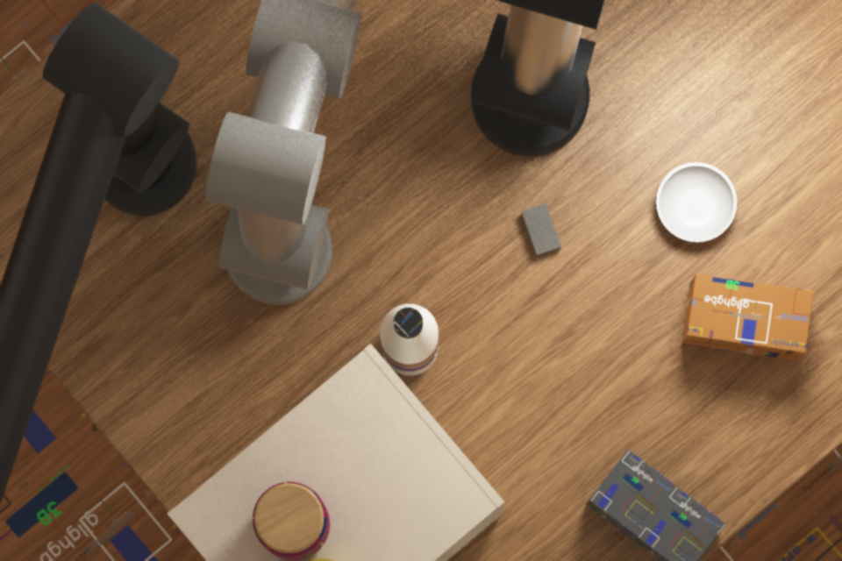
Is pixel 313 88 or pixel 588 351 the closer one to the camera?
pixel 313 88

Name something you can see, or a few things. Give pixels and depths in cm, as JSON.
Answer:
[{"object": "bottle", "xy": [410, 339], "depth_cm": 318.8}, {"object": "box", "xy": [747, 317], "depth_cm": 331.6}]

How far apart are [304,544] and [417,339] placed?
0.969ft

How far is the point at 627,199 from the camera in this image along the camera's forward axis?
3.412 m

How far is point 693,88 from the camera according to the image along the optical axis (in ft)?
11.247

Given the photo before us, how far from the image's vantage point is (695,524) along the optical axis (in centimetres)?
329.1

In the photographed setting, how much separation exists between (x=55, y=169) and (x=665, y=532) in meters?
0.774

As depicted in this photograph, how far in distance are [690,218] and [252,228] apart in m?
0.530

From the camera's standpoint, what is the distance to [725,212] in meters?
3.399

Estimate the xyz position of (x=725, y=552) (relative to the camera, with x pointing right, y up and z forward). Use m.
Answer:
(0.391, -0.350, 4.054)

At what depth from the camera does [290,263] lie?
3.266 metres

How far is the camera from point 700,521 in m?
3.291

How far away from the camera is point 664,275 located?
3.401 metres

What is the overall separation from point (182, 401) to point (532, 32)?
602 mm

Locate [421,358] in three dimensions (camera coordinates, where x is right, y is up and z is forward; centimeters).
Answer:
(0.0, -8.1, 325.1)

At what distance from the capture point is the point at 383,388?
314.0cm

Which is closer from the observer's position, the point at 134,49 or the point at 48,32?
the point at 134,49

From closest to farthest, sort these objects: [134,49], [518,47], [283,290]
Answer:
[134,49] → [518,47] → [283,290]
